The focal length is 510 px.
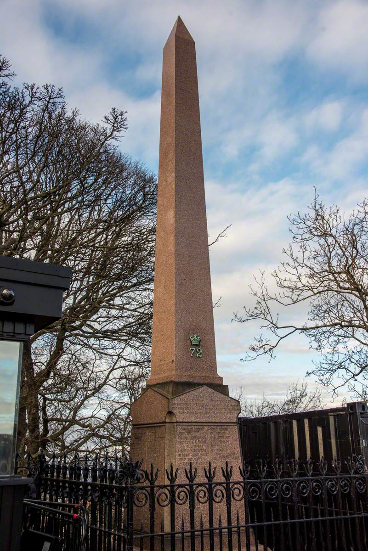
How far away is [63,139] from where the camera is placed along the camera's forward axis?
1184cm

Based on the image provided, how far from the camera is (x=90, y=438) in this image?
1284 centimetres

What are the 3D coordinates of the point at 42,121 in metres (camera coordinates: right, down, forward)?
(-3.10, -3.36, 11.16)

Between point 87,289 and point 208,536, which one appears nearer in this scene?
point 208,536

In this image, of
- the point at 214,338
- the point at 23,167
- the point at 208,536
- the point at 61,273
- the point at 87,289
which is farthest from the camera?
the point at 87,289

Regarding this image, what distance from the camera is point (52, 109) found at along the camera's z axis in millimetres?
11477

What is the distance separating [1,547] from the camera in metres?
4.38

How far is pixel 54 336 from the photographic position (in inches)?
490

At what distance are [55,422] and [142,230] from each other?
5.48 metres

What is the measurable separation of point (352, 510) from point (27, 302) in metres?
5.07

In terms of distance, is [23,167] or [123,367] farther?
[123,367]

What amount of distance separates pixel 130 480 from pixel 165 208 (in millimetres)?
4520

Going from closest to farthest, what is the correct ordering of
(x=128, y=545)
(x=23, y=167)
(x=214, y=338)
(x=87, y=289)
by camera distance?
1. (x=128, y=545)
2. (x=214, y=338)
3. (x=23, y=167)
4. (x=87, y=289)

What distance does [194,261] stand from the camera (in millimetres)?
7555

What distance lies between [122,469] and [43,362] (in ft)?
27.3

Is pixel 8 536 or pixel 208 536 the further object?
pixel 208 536

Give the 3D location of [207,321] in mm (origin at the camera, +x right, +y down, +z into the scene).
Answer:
(346, 663, 7406)

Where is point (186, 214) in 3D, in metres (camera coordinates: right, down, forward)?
(0.04, -0.94, 7.79)

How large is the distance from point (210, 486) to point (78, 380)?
844 cm

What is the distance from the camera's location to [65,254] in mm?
11828

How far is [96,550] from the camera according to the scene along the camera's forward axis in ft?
16.8

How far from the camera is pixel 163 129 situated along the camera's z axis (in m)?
8.58

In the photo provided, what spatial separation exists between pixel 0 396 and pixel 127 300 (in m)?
9.24
